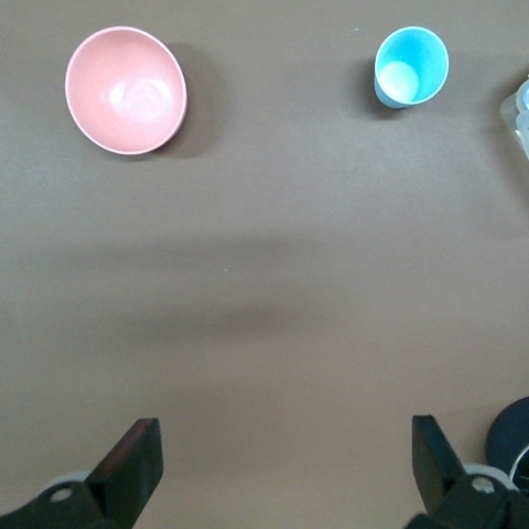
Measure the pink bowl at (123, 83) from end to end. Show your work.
Physical size ≈ 13.2 cm
Opposite edges: (84, 132), (166, 50)
Size in the image = sqrt((166 - 84)^2 + (132 - 50)^2) = 116 px
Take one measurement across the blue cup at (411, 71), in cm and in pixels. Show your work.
Physical size ≈ 9.0 cm
Opposite edges: (411, 27), (411, 105)
Size in the image = 105 - 27 = 78 px
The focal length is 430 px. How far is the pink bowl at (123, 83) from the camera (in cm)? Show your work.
Depth = focal length * physical size / size in the image = 430 * 13.2 / 116 = 48.9 cm
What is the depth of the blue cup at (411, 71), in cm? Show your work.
Depth = focal length * physical size / size in the image = 430 * 9.0 / 78 = 49.6 cm
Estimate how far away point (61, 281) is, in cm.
56.2
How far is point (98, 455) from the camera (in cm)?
60.8
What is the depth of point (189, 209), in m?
0.544
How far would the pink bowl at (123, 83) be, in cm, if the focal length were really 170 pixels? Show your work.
Depth = focal length * physical size / size in the image = 170 * 13.2 / 116 = 19.3 cm
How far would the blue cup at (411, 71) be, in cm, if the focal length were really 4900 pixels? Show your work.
Depth = focal length * physical size / size in the image = 4900 * 9.0 / 78 = 565.4 cm
